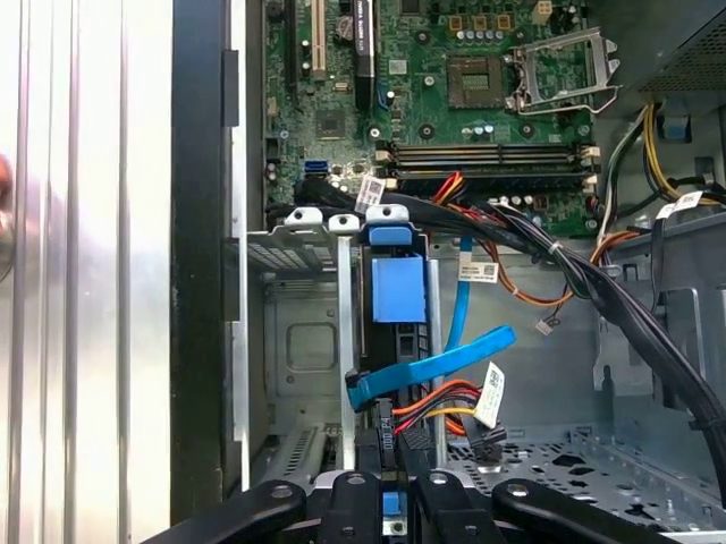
What's the camera's distance to the red lead at <402, 427>? I need it in mm. Reply in plain English.
In camera coordinates, the red lead at <402, 427> has a depth of 172 millimeters.

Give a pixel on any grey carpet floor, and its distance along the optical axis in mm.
I don't see any grey carpet floor in this image.

